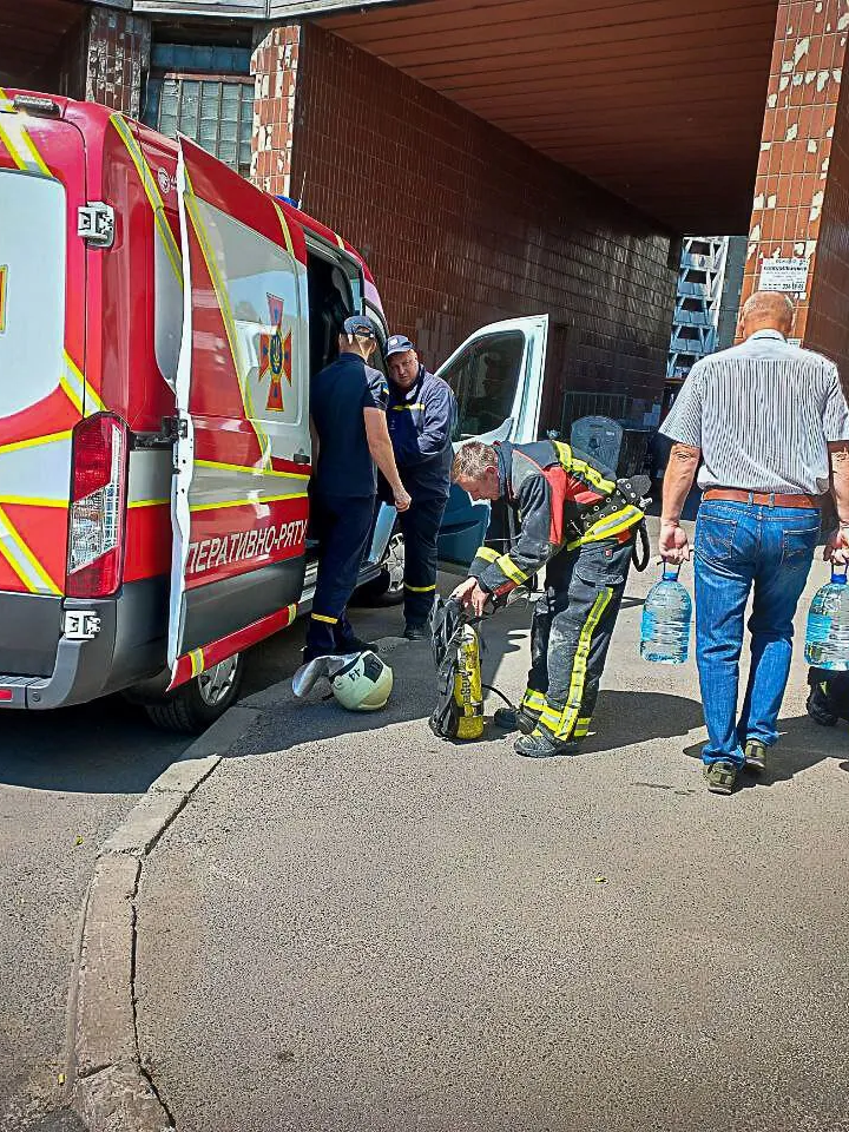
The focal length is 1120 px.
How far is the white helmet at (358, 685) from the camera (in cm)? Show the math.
Opposite edges: (330, 682), (393, 681)
True span ≈ 29.7 cm
Span in the image = √((393 - 330)² + (682 - 681)²) = 63 px
Depth = focal length · true span / span in the image = 1120 · 29.7 / 63 = 528.0 cm
